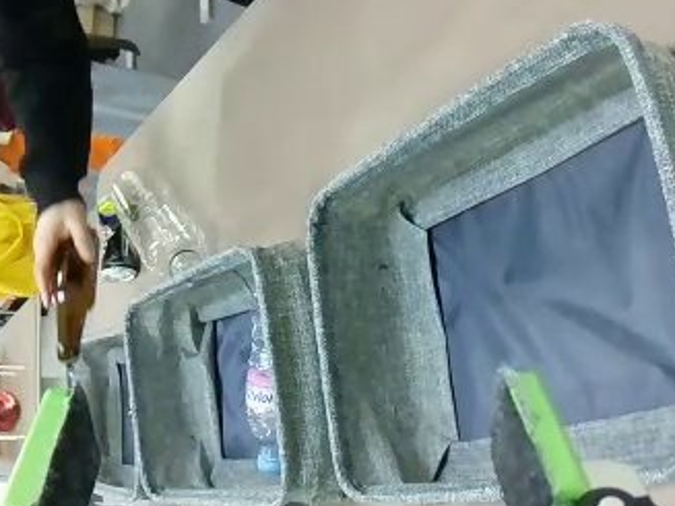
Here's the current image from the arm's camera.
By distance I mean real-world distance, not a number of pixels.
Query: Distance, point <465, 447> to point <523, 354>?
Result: 8.2 centimeters
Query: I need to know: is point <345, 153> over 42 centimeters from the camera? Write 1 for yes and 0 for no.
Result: 1
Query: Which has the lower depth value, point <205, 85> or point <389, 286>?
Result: point <389, 286>
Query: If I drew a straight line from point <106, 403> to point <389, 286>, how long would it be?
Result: 70.4 centimeters
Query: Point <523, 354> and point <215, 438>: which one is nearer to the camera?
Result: point <523, 354>
